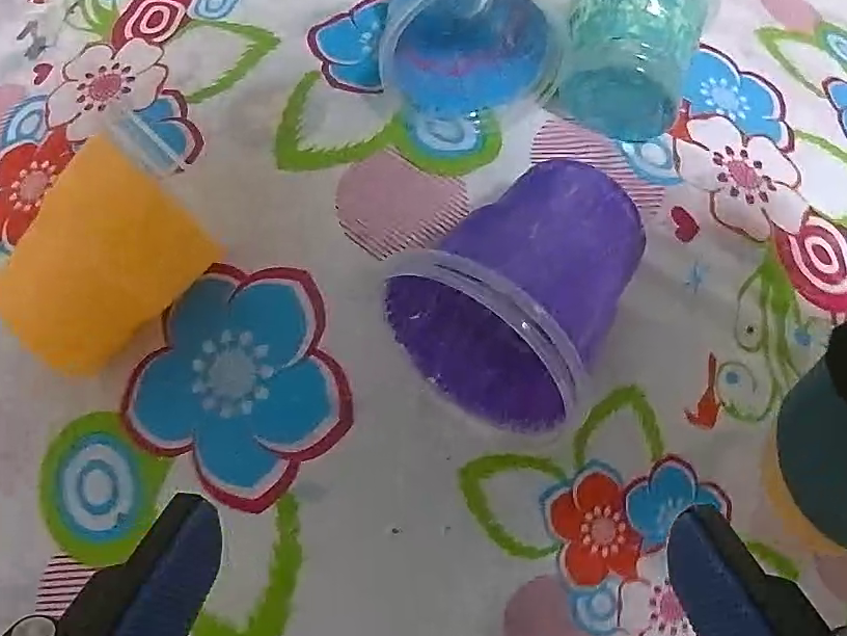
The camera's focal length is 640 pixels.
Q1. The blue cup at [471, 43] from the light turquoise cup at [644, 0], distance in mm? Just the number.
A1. 84

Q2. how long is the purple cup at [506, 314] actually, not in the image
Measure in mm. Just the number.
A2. 91

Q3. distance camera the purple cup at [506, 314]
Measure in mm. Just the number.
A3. 159

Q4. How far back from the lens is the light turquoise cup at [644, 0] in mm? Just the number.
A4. 235

